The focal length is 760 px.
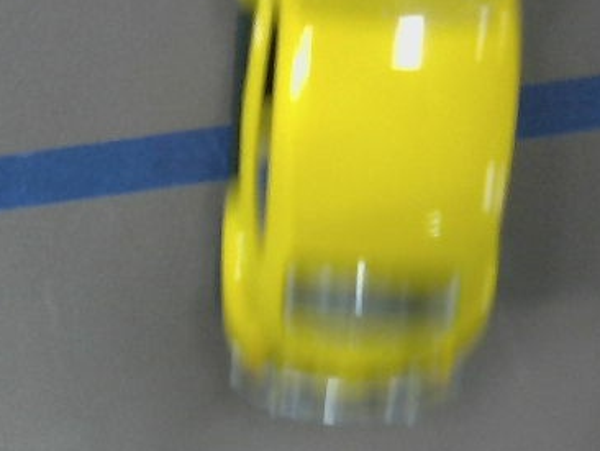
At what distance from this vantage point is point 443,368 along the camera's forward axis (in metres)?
0.12

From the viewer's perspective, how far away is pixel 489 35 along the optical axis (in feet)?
0.37

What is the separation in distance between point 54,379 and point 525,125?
0.343 ft

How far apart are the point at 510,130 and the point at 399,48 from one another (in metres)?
0.02

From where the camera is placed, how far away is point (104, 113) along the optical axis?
0.14 metres

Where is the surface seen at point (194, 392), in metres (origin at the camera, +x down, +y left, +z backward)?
(0.033, 0.021, -0.149)

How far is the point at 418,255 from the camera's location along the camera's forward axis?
11.3cm

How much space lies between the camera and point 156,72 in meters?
0.14

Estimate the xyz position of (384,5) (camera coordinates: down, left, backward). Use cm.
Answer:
(-3.1, -1.2, -11.1)

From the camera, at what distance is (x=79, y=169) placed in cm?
14.5

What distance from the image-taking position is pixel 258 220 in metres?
0.12

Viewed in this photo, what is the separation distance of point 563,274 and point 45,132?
4.13 inches

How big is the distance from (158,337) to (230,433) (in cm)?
2.5

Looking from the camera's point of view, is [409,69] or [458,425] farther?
[458,425]

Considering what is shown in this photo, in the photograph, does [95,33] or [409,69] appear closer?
[409,69]

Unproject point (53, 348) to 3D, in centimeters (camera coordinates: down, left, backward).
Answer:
(2.4, 4.9, -14.6)

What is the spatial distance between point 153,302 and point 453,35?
75mm

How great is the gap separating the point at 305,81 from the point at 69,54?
5.6 centimetres

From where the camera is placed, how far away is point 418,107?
11.1 centimetres

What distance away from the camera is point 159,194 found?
0.480ft

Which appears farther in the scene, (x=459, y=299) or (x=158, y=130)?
(x=158, y=130)
